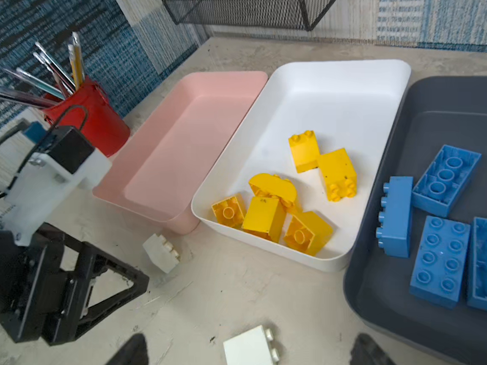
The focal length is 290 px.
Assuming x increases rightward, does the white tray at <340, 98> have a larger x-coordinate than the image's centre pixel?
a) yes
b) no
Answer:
a) yes
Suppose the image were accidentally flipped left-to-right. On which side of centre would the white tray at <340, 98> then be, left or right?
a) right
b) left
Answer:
b) left
